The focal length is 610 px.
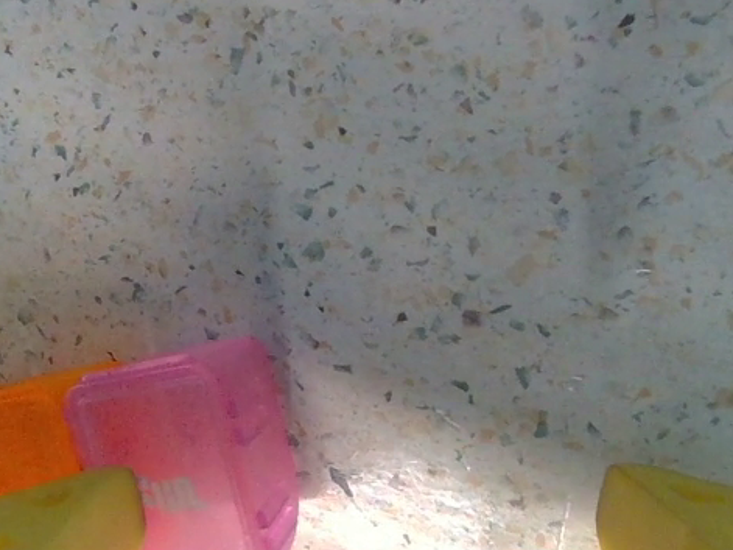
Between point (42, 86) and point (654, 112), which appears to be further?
point (42, 86)

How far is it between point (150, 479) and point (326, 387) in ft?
0.11

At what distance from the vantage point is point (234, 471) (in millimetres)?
93

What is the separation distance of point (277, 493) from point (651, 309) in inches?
2.68

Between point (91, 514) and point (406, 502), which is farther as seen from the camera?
point (406, 502)

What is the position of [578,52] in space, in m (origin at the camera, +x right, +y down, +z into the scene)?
(0.032, -0.034, 0.092)

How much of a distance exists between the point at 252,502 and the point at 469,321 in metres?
0.04

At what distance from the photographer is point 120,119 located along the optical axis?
11.2cm

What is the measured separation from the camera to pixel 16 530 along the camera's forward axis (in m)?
0.07

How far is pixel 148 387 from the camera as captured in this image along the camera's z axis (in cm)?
9.3

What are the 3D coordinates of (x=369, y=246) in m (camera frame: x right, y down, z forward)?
(0.001, -0.005, 0.104)

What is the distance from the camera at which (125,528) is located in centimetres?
8.8

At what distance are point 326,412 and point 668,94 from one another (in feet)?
0.25

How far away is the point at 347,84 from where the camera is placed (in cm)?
10.1

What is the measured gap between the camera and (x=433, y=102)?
0.321 ft

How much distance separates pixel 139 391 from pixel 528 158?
7.0cm

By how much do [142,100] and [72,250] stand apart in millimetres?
33

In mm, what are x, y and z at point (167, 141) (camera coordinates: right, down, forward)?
(-36, -24, 110)

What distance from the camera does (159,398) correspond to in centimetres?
9.3

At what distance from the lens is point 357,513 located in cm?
11.1

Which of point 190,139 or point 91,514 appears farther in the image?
point 190,139
